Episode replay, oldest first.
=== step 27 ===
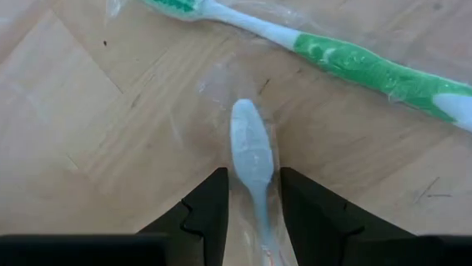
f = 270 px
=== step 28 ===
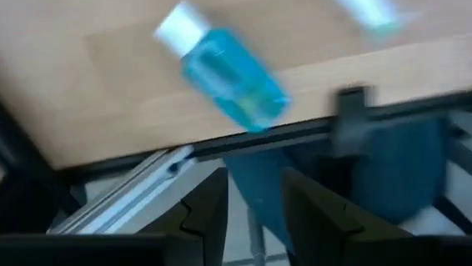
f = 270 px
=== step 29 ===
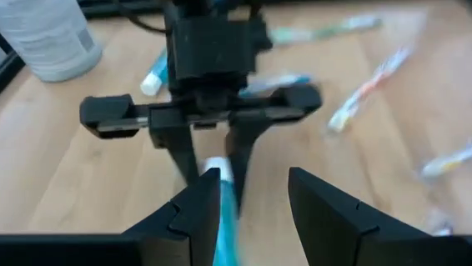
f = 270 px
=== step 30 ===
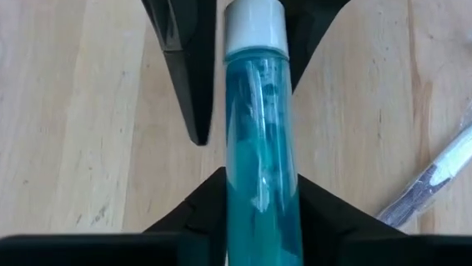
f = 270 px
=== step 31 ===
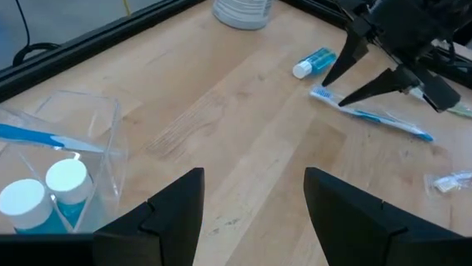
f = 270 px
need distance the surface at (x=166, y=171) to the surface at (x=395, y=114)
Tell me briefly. Best guess: 0.348 meters.
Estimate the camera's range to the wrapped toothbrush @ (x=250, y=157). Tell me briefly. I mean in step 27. Approximately 0.098 meters.
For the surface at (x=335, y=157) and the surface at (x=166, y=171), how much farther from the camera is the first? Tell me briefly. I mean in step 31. Estimated 0.057 meters.
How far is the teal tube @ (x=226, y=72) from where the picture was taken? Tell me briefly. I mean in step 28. 0.158 meters, roughly.
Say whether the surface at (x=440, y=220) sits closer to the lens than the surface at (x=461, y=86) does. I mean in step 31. yep
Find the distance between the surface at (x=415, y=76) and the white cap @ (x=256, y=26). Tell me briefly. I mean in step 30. About 0.151 meters.
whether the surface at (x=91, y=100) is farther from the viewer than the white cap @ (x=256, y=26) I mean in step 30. yep
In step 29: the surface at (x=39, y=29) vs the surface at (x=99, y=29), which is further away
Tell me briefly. I'd go with the surface at (x=99, y=29).
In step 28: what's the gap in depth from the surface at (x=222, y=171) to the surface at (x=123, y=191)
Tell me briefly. Approximately 0.078 meters.
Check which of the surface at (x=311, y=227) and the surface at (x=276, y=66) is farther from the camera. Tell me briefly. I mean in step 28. The surface at (x=276, y=66) is more distant.
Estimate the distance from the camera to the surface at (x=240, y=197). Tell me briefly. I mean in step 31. Maybe 0.279 meters.
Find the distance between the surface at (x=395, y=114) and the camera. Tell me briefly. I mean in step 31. Approximately 0.413 meters.
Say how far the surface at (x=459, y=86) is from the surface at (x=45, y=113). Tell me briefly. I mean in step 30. It's about 0.277 meters.
